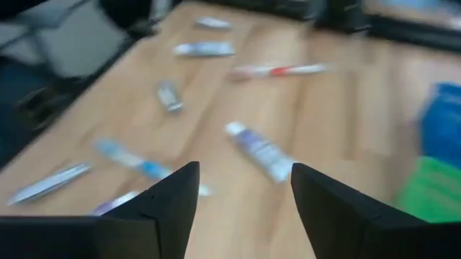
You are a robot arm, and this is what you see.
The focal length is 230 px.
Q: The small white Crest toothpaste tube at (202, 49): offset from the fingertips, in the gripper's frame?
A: left by 58 millimeters, up by 45 millimeters and forward by 355 millimeters
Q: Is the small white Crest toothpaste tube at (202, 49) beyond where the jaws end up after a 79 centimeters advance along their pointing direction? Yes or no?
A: no
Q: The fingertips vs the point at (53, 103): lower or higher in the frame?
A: lower
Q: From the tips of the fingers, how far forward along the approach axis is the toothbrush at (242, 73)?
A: 313 millimeters
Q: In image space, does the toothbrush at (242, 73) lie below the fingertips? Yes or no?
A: no
